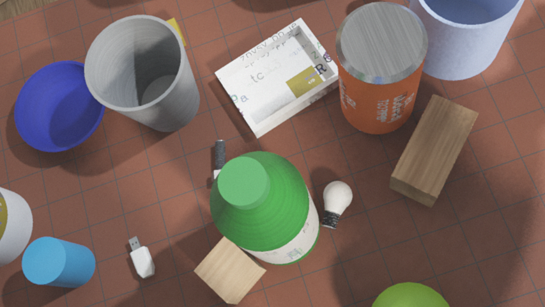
Give an estimate of the distance between pixel column 443, row 137 and the bottle at column 265, row 208. Roughly is fine.
Roughly 0.18 meters in a straight line.
whether the tray at column 279, row 77 is farther from the viewer than the bottle at column 265, row 208
Yes
i need the depth for pixel column 519, row 163
Roughly is fine.
Looks like 0.48 meters.
Now find how far the tray at column 279, row 77 is from pixel column 96, row 87. Roughly is fine.
About 0.17 meters, straight-line.
